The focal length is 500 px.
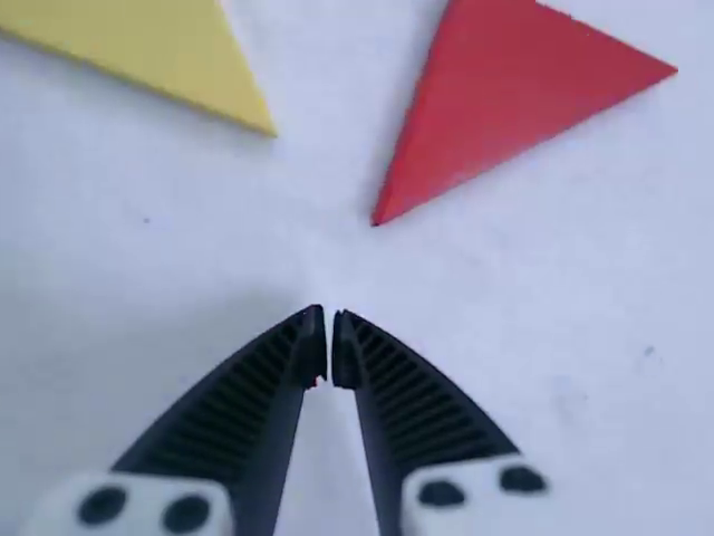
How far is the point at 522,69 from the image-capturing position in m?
0.135

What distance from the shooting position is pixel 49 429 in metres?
0.132

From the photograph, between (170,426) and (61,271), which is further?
(61,271)

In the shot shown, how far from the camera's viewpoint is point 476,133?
0.134 m

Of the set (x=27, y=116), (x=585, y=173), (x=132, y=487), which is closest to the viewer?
(x=132, y=487)

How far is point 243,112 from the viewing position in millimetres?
127

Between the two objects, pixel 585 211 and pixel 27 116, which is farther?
pixel 585 211

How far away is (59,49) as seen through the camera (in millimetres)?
122

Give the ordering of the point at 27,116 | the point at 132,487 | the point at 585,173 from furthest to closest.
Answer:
the point at 585,173 → the point at 27,116 → the point at 132,487

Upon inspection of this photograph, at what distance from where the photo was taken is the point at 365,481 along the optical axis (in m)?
0.144

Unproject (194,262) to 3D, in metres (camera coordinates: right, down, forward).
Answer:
(-0.046, -0.001, 0.134)

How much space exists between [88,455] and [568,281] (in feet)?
0.464

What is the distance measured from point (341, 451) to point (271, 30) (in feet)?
0.382

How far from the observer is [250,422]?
0.303 ft

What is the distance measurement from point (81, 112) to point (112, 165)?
1.5cm

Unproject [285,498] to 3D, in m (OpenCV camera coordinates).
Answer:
(-0.023, 0.064, 0.141)

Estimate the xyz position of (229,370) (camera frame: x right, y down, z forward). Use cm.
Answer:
(-2.9, 2.1, 10.4)

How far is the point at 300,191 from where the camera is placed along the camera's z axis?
137mm

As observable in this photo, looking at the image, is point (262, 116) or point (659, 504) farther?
point (659, 504)

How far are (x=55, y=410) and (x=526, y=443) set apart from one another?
13.1cm

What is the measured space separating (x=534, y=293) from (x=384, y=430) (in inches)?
2.98

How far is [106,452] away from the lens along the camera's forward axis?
13.4cm

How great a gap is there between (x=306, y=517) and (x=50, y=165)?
0.116 m
